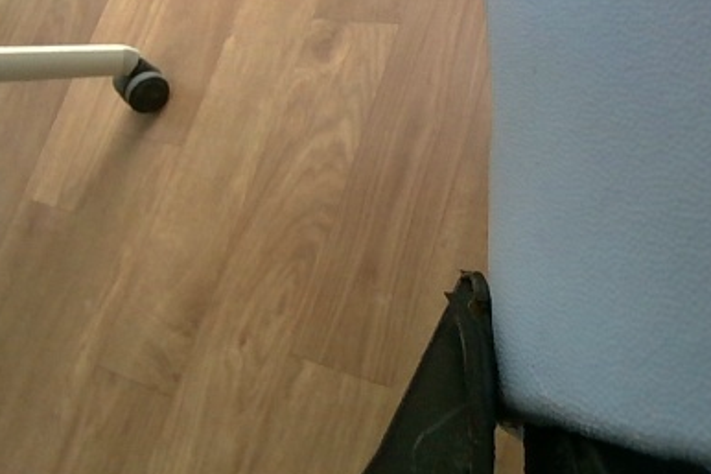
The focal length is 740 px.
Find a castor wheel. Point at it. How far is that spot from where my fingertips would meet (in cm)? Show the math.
Where the fingertips would meet: pixel (497, 297), depth ≈ 10.2 cm
Castor wheel: pixel (144, 89), depth ≈ 75.0 cm
Ahead = object depth − fingertip depth = 75.0 − 10.2 = 64.8 cm
Right of the fingertips ≈ -30.4 cm
Down from the fingertips ≈ -7.5 cm
Distance = √(ahead² + right² + down²) = √(64.8² + (-30.4)² + (-7.5)²) = 72.0 cm
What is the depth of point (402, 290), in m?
0.584
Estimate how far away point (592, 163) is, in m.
0.070
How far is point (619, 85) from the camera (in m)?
0.068
